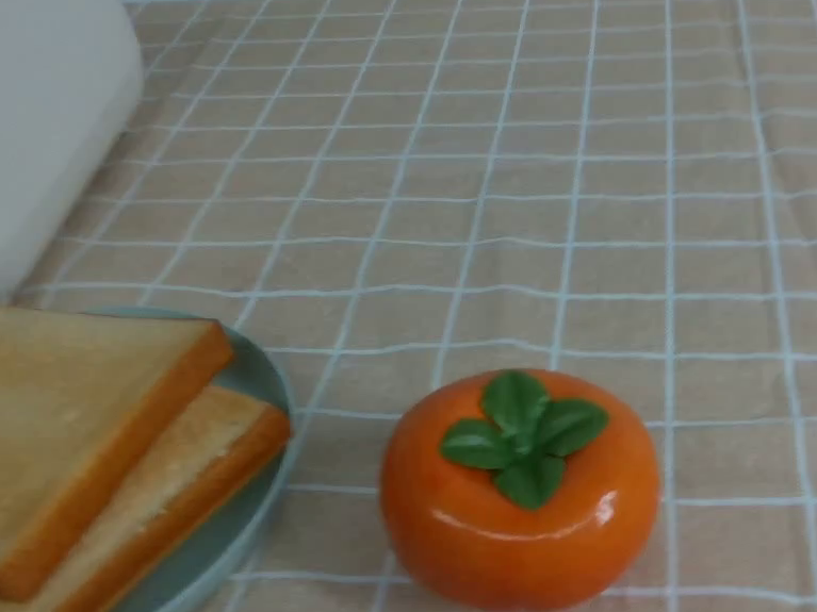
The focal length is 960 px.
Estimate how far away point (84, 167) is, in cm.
49.2
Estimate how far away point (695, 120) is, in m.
0.54
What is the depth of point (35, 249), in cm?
44.6
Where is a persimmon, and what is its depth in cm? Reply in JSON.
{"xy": [518, 485], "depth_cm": 28.0}
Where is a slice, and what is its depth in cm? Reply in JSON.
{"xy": [229, 432], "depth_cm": 33.0}
